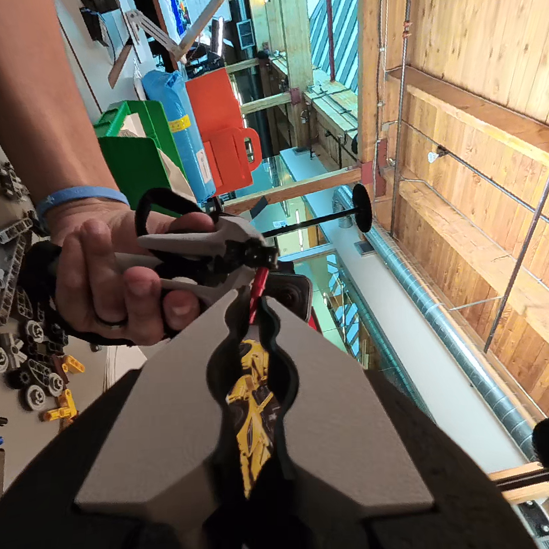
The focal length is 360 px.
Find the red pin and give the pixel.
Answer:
(259,287)

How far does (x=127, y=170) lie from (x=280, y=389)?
43.6 centimetres

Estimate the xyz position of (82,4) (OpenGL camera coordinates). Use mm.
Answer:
(-350, 471, -743)

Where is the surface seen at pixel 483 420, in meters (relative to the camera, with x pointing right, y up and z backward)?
(2.310, -1.651, -3.901)

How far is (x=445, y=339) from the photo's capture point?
3.86 m

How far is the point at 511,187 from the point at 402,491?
14.785 ft

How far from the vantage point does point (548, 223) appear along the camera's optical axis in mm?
3438

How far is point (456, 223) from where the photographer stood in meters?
4.64

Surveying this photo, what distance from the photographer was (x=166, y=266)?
21.8 centimetres

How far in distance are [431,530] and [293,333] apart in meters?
0.06

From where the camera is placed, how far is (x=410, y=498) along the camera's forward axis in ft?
0.20

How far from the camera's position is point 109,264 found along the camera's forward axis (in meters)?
0.21

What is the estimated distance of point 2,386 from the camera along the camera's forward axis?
8.57 inches

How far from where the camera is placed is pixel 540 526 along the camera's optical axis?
9.980ft
